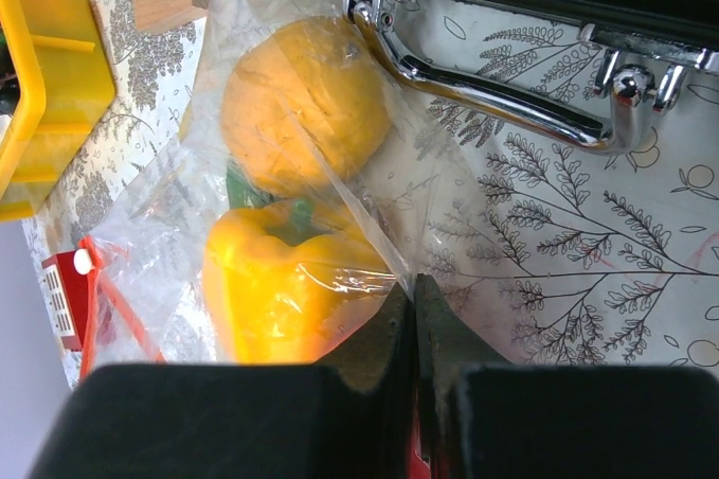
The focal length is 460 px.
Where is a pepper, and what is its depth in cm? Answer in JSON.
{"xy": [298, 278], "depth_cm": 16.2}
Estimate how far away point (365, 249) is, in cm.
17.1
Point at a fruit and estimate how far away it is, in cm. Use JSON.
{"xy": [304, 96], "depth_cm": 16.9}
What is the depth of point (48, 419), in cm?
67.6
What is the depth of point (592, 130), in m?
0.139
